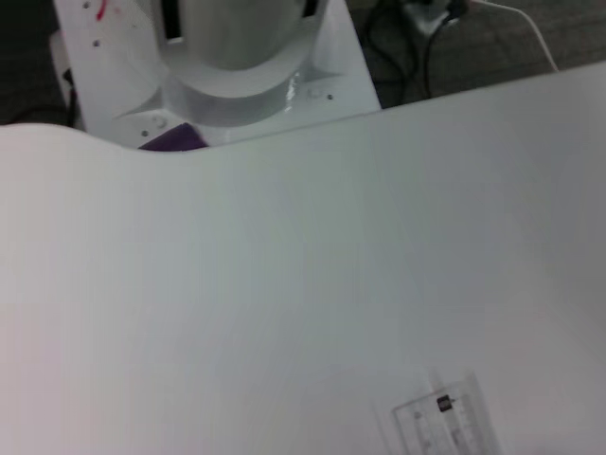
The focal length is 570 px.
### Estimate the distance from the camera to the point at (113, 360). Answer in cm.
20.5

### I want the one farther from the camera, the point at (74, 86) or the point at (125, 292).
point at (74, 86)

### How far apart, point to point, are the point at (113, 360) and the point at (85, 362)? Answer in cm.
0.9

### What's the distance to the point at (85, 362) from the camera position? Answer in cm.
20.3

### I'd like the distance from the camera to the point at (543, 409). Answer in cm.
22.8

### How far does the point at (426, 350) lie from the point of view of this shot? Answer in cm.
22.6

